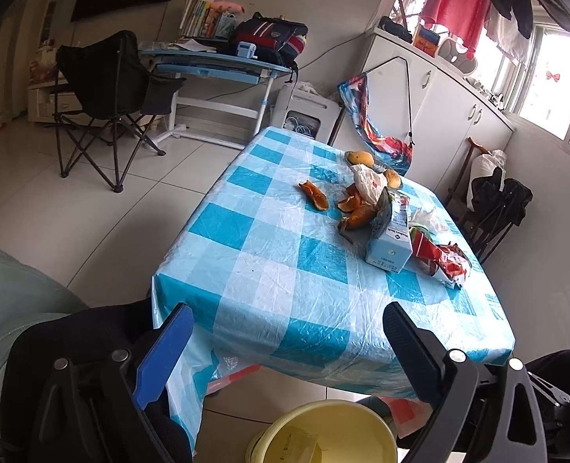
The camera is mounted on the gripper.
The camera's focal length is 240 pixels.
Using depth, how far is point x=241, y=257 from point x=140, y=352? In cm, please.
approximately 15.2 centimeters
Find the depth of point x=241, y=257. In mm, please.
approximately 217 millimeters
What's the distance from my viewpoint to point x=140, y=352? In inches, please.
approximately 2.7 inches
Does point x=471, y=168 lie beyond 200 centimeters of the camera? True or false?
false
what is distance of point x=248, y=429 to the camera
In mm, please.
approximately 397 millimeters
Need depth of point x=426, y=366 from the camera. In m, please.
approximately 0.064 meters
